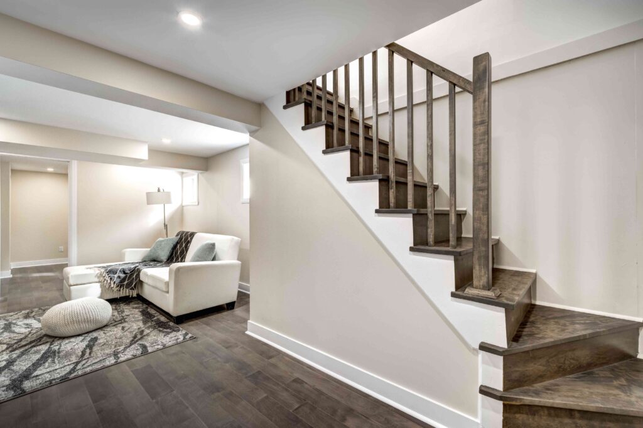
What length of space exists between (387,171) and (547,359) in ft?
4.76

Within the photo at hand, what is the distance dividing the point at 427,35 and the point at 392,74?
3.32ft

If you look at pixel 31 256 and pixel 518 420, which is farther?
pixel 31 256

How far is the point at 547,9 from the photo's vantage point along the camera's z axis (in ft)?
5.94

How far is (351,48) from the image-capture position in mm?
1741

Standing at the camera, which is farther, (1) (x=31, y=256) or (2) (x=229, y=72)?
(1) (x=31, y=256)

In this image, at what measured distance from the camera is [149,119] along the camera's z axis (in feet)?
11.2

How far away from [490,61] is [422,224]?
901 mm

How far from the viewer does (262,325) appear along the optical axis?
2.70 metres

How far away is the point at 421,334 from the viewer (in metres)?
1.65

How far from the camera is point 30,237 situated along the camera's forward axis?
22.0ft

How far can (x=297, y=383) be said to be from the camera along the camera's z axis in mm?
1970

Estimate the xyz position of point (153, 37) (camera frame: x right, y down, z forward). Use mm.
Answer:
(-987, -1039, 1641)

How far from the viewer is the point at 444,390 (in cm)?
156

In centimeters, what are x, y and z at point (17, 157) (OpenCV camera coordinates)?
(-550, -102, 505)

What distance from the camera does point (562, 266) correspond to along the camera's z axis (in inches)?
68.9

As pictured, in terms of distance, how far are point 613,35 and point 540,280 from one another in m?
1.48

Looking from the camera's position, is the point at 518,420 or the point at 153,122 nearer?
the point at 518,420

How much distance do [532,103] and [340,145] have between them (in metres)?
1.31

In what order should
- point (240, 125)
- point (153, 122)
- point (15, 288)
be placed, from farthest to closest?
point (15, 288)
point (153, 122)
point (240, 125)

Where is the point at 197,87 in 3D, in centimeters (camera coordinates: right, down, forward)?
(-98, -100, 221)

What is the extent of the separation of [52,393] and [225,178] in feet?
12.4

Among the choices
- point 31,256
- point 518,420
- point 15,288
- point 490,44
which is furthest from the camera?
point 31,256
